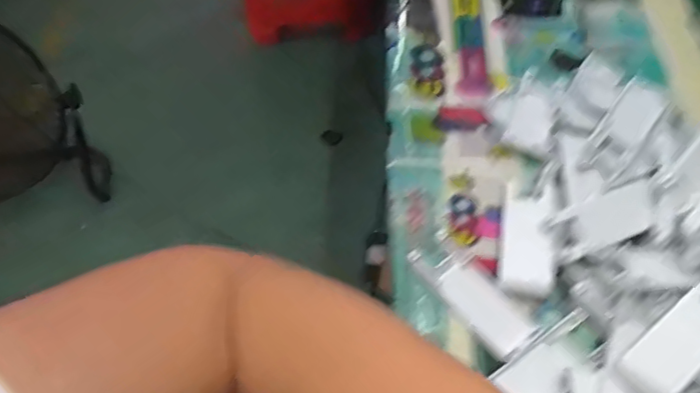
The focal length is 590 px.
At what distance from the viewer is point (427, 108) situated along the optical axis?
0.561 m

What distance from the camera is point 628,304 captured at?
427 millimetres

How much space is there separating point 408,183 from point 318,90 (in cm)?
146.6

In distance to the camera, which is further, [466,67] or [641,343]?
[466,67]

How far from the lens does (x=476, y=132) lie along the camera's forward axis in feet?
1.788

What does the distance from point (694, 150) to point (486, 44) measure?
0.235 meters

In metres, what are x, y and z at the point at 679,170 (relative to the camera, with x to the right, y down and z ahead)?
(0.256, -0.020, 0.458)

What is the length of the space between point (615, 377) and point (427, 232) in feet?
0.546

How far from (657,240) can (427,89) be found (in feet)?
0.799

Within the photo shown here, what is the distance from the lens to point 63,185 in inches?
52.87

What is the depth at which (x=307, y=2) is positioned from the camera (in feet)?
5.445

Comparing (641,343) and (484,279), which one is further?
(484,279)

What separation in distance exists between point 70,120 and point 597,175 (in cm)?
110.1

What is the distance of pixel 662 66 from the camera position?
60.0 cm

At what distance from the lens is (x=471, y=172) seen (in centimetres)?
51.6

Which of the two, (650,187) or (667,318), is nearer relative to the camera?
(667,318)

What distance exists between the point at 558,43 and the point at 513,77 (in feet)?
0.265

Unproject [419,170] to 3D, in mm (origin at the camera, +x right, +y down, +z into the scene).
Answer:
(60, -23, 515)

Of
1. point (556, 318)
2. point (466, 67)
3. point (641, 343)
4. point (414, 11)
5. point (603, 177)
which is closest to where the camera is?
point (641, 343)

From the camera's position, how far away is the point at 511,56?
608 mm

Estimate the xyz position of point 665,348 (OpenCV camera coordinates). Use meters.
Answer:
(0.204, 0.099, 0.383)

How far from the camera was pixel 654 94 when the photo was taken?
547 mm

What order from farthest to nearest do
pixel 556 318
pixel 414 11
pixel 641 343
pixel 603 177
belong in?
pixel 414 11
pixel 603 177
pixel 556 318
pixel 641 343
